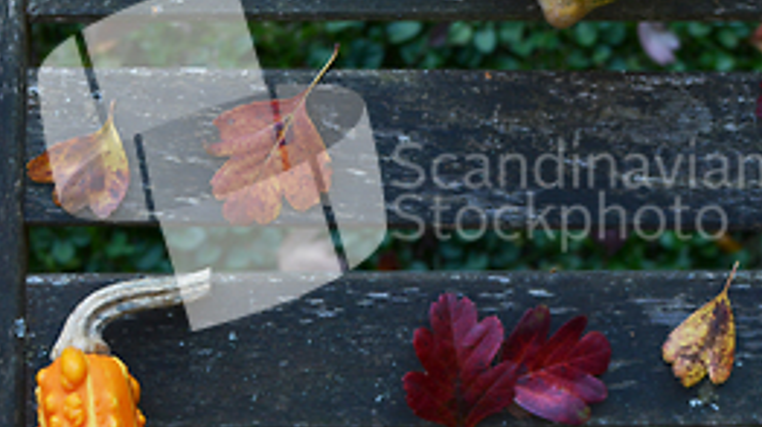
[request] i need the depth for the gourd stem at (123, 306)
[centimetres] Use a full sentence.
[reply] The depth of the gourd stem at (123, 306) is 44.1 cm.
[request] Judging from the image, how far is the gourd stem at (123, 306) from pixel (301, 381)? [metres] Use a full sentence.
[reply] Between the gourd stem at (123, 306) and pixel (301, 381), the distance is 0.060 m.
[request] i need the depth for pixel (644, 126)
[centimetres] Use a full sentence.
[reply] The distance between the lens and pixel (644, 126) is 46.6 cm.
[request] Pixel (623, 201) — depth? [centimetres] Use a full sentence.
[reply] Measured from the camera, pixel (623, 201) is 46.5 cm away.
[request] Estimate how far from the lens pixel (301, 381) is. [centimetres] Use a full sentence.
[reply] From the lens, pixel (301, 381) is about 46.3 cm away.
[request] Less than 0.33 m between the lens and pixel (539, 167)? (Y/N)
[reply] N
